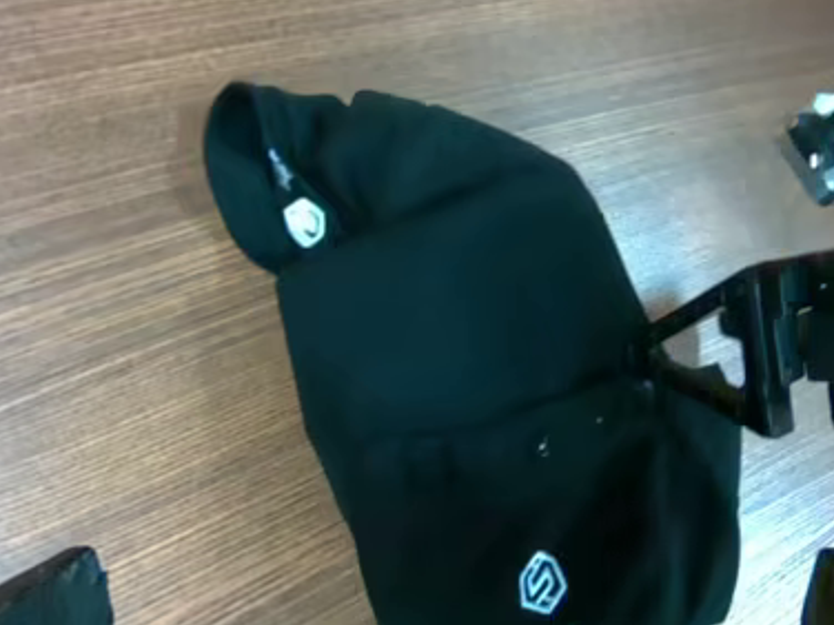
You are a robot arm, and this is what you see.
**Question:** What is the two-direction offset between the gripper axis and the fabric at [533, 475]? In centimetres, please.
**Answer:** You'd move 2.7 cm to the right and 9.8 cm down.

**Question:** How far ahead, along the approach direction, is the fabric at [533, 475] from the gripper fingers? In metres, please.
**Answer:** Approximately 0.151 m.

